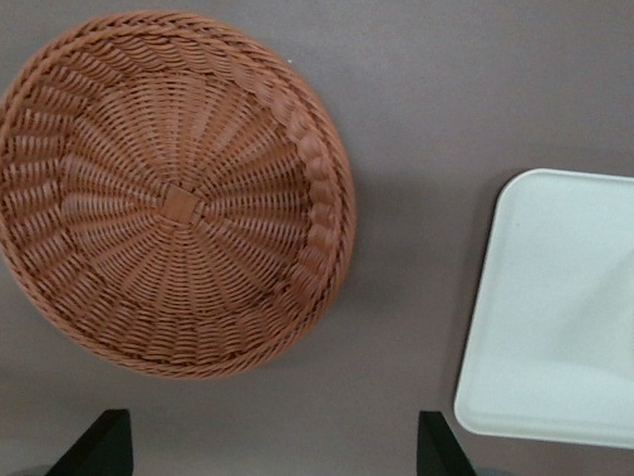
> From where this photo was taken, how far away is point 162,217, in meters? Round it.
0.42 meters or so.
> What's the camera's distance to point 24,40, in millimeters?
Maybe 401 millimeters.
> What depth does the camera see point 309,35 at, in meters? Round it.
The depth is 0.39 meters.
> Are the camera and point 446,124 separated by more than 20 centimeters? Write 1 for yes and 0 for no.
1
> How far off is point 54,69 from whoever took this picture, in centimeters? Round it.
36 centimeters.
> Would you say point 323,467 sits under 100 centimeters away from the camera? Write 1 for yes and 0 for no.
1
